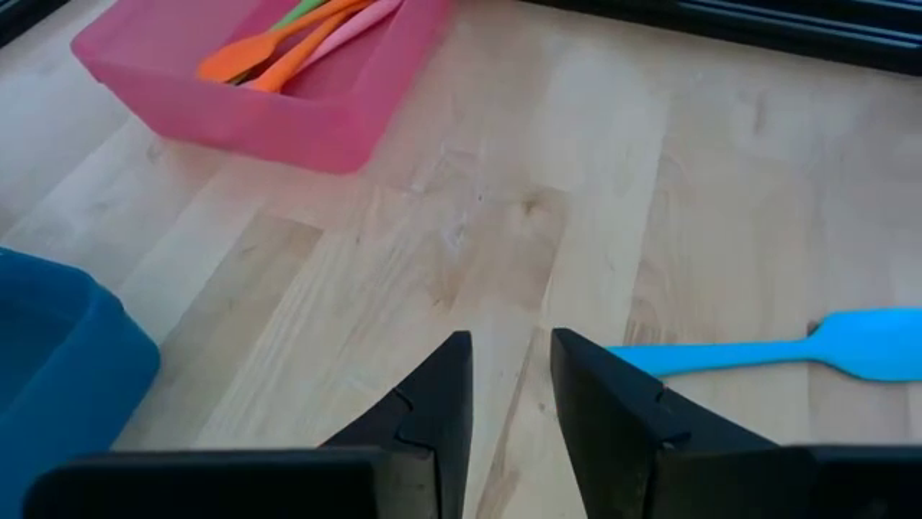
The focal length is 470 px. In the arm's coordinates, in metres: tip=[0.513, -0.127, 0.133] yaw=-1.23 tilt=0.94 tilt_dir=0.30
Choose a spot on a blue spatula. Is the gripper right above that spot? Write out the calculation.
Blue spatula: pixel (866, 340)
Where the gripper would land: (473, 461)
Gap right in the image ≈ 0.209 m
Gap up in the image ≈ 0.056 m
Image right, in the arm's axes = (cos(yaw), sin(yaw)) = (cos(-1.23), sin(-1.23)) = (0.334, -0.942)
Image up, in the arm's axes = (-sin(yaw), cos(yaw)) = (0.942, 0.334)
Move = gap right × image right + gap up × image up = 0.209 × (0.334, -0.942) + 0.056 × (0.942, 0.334) = (0.123, -0.178) m
Target = tip + move = (0.513, -0.127) + (0.123, -0.178) = (0.636, -0.305) m
Distance to move = √(0.123² + (-0.178)²) = 0.216 m
Lined up (within 0.02 m)? 0.216 ≥ 0.02, so no
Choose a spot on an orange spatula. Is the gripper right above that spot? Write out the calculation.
Orange spatula: pixel (248, 51)
Where the gripper would land: (473, 461)
Gap right in the image ≈ -0.169 m
Gap up in the image ≈ 0.286 m
Image right, in the arm's axes = (cos(yaw), sin(yaw)) = (cos(-1.23), sin(-1.23)) = (0.334, -0.942)
Image up, in the arm's axes = (-sin(yaw), cos(yaw)) = (0.942, 0.334)
Move = gap right × image right + gap up × image up = -0.169 × (0.334, -0.942) + 0.286 × (0.942, 0.334) = (0.213, 0.255) m
Target = tip + move = (0.513, -0.127) + (0.213, 0.255) = (0.726, 0.128) m
Distance to move = √(0.213² + 0.255²) = 0.332 m
Lined up (within 0.02 m)? 0.332 ≥ 0.02, so no
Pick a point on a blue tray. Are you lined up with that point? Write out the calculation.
Blue tray: pixel (78, 353)
Where the gripper would land: (473, 461)
Gap right in the image ≈ -0.164 m
Gap up in the image ≈ 0.031 m
Image right, in the arm's axes = (cos(yaw), sin(yaw)) = (cos(-1.23), sin(-1.23)) = (0.334, -0.942)
Image up, in the arm's axes = (-sin(yaw), cos(yaw)) = (0.942, 0.334)
Move = gap right × image right + gap up × image up = -0.164 × (0.334, -0.942) + 0.031 × (0.942, 0.334) = (-0.026, 0.165) m
Target = tip + move = (0.513, -0.127) + (-0.026, 0.165) = (0.487, 0.038) m
Distance to move = √((-0.026)² + 0.165²) = 0.167 m
Lined up (within 0.02 m)? 0.167 ≥ 0.02, so no
